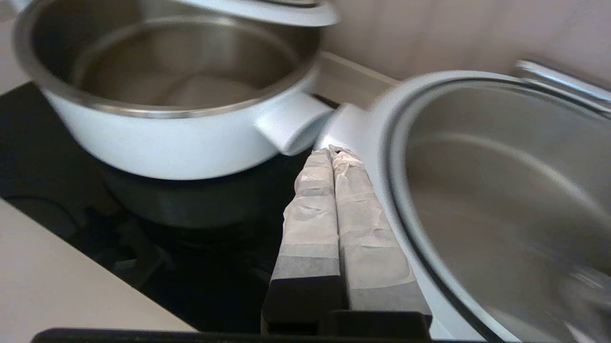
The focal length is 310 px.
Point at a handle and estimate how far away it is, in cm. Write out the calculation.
Location: (291, 123)
Edge pixels: (272, 143), (315, 99)
Span in the image = sqrt((315 - 272)**2 + (143 - 99)**2) = 62 px
Actual span ~ 6.3 cm
Distance = focal length * actual span / span in the image = 310 * 6.3 / 62 = 31.5 cm
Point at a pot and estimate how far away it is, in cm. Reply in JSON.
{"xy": [174, 80], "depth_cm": 43.8}
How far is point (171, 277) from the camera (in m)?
0.270
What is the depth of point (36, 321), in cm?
23.7
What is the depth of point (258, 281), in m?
0.276
